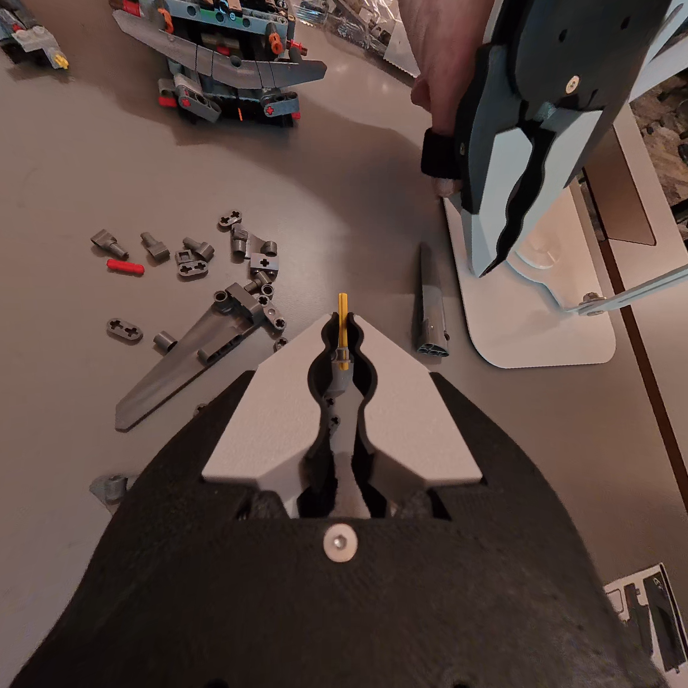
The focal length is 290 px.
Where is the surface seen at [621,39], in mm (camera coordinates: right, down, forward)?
(120, -132, 125)

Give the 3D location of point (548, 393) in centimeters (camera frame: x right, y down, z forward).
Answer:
(16.2, 4.0, 22.9)

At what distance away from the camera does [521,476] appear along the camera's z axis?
6.4 centimetres

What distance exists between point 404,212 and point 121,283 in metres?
0.193

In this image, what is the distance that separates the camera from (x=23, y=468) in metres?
0.121

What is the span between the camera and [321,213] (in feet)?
0.658

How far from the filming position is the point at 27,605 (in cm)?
11.2

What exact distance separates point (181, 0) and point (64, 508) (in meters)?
0.277

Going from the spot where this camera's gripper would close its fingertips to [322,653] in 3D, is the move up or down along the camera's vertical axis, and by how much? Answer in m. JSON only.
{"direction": "down", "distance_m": 0.056}

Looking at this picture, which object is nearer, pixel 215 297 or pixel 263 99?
pixel 215 297

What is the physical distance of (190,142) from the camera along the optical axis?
181 millimetres

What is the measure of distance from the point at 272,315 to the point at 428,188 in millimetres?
177

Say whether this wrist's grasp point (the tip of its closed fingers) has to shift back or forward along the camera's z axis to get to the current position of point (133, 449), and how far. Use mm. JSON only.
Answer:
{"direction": "back", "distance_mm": 18}

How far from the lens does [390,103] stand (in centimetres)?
25.1

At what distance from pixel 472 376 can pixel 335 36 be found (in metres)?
0.307

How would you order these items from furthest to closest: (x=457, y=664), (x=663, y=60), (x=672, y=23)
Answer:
1. (x=663, y=60)
2. (x=672, y=23)
3. (x=457, y=664)

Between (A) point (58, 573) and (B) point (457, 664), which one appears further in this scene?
(A) point (58, 573)

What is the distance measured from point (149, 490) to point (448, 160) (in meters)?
0.203

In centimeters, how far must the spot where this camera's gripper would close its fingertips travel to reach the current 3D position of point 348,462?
8.4

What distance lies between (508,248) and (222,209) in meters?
0.190

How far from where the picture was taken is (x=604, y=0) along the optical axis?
113 mm

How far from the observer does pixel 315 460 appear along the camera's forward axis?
0.232 ft

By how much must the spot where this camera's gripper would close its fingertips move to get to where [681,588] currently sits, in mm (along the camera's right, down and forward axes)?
(261, 205, 72)

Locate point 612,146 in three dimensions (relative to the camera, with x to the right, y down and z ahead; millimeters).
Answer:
(342, -252, 368)

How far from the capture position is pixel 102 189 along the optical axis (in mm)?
157

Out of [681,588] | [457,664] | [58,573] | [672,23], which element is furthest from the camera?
[681,588]

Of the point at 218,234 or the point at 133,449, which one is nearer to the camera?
the point at 133,449
